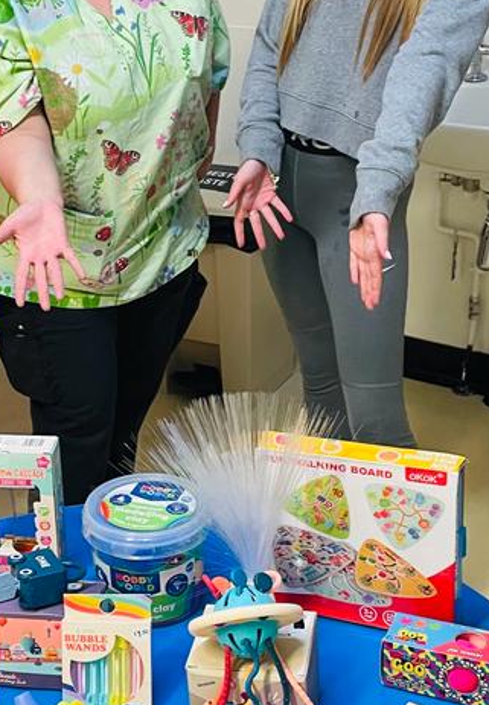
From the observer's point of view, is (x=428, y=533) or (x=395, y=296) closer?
(x=428, y=533)

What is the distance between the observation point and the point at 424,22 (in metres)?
1.81

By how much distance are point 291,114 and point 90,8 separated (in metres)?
0.41

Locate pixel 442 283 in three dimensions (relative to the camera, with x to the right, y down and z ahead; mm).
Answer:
(479, -164, 3149)

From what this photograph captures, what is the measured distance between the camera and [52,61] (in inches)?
66.3

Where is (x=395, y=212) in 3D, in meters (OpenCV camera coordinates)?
(0.23, -0.21, 1.95)

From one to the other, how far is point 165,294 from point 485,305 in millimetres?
1341

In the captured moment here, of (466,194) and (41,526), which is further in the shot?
(466,194)

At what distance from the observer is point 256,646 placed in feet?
3.91

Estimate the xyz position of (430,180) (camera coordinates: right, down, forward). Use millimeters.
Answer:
(433, -401, 3054)

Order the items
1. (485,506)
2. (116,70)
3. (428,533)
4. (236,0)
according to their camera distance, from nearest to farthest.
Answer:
(428,533) → (116,70) → (485,506) → (236,0)

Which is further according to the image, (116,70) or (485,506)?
(485,506)

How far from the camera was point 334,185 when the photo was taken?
6.48 feet

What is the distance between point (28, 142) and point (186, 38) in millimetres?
277

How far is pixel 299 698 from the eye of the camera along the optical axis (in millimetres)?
1207

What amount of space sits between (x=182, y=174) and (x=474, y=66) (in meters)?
1.14

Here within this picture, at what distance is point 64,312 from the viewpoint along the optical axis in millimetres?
1812

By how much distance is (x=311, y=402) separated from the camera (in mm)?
2259

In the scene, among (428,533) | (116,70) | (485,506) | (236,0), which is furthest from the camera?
(236,0)

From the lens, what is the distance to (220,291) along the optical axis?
296 centimetres

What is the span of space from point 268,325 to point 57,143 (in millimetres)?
1334

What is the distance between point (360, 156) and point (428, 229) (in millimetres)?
1337

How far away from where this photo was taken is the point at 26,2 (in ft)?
5.50
